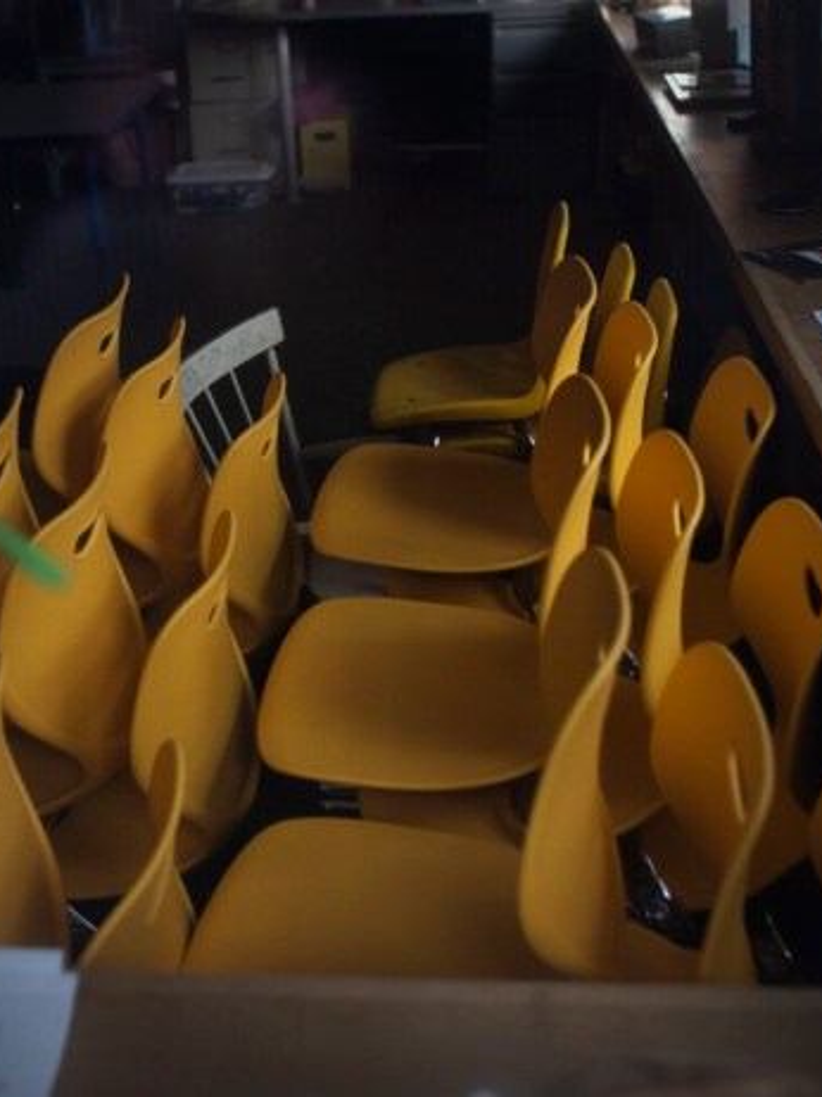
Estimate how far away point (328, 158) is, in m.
6.918
